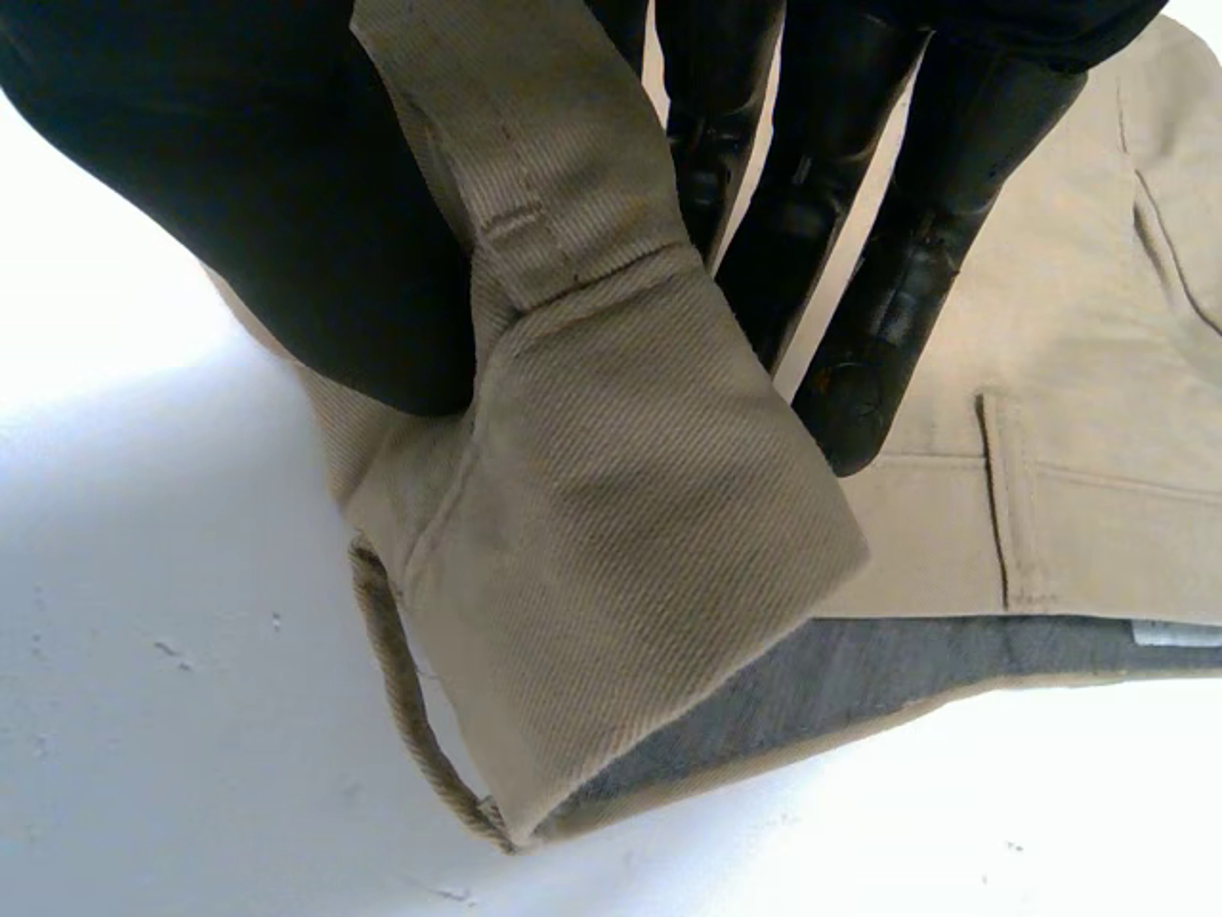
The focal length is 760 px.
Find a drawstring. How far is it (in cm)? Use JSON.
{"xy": [371, 583], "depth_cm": 13.8}
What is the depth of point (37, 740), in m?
0.113
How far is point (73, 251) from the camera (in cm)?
13.5
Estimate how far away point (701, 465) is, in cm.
8.2
